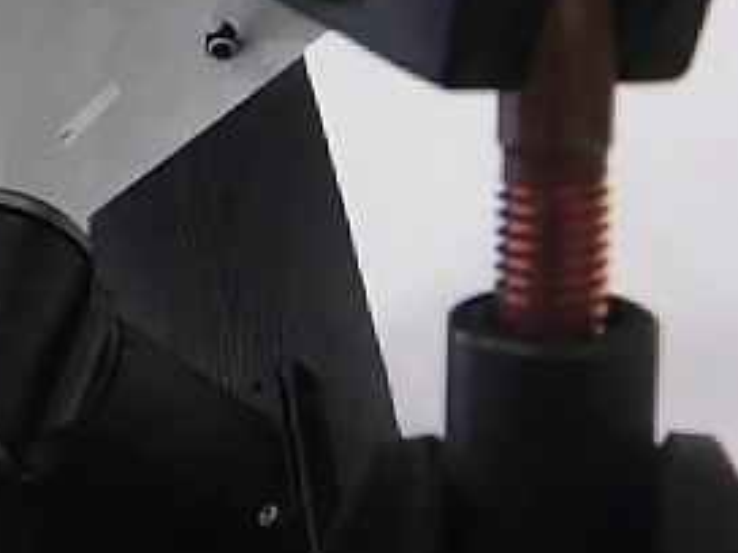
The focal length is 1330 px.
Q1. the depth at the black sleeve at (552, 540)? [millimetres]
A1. That's 107 mm.

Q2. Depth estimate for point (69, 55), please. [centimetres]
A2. I'd estimate 310.6 cm.

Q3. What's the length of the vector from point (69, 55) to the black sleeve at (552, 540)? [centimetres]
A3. Roughly 312.2 cm.

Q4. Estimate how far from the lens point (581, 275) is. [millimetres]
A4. Depth: 107 mm.

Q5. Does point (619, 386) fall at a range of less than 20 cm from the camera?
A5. Yes

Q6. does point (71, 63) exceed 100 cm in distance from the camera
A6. Yes

